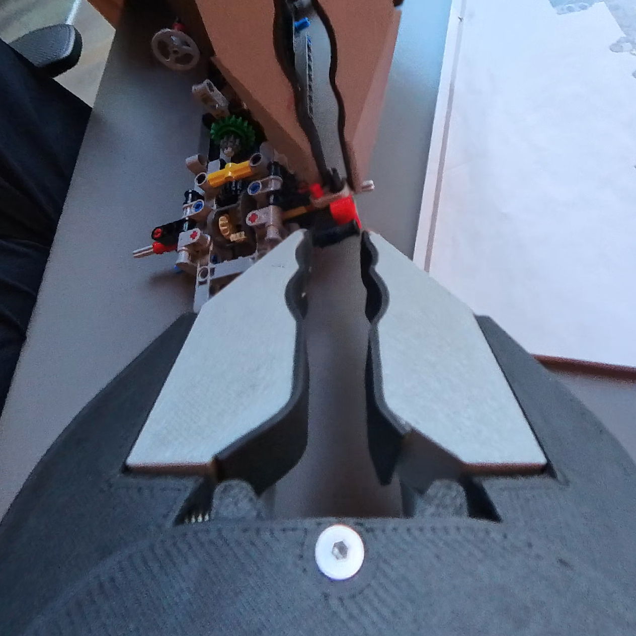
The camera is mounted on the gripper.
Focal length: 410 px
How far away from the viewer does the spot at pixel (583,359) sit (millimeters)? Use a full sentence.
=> The spot at pixel (583,359) appears at a camera distance of 127 mm.
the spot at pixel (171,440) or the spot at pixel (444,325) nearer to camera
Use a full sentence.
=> Comparing the spot at pixel (171,440) and the spot at pixel (444,325), the smaller distance from the camera belongs to the spot at pixel (171,440).
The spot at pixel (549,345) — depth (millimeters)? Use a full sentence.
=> The camera sees the spot at pixel (549,345) at a depth of 132 mm.
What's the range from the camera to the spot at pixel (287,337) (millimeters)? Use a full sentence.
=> Judging by eye, the spot at pixel (287,337) is 90 mm from the camera.
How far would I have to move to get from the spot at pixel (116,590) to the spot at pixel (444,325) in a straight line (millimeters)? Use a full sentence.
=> The real-world distance between the spot at pixel (116,590) and the spot at pixel (444,325) is approximately 72 mm.
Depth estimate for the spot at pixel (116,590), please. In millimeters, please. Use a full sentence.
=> The z-distance from the camera to the spot at pixel (116,590) is 51 mm.
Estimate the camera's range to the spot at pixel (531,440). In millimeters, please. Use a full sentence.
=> The z-distance from the camera to the spot at pixel (531,440) is 69 mm.
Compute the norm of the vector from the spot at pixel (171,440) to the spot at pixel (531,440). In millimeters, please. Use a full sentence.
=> The spot at pixel (531,440) lies at a distance from the spot at pixel (171,440) of about 60 mm.
